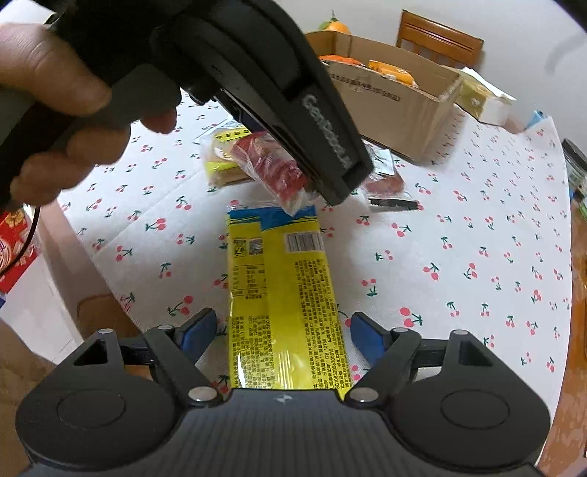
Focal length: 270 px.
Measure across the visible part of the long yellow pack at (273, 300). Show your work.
Real size ≈ 5.5 cm
Edges: (230, 303), (334, 298)
Size in pixels = sqrt((334 - 230)^2 + (303 - 298)^2) = 104 px
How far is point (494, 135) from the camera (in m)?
0.33
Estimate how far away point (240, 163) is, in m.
0.16
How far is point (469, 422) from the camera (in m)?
0.04
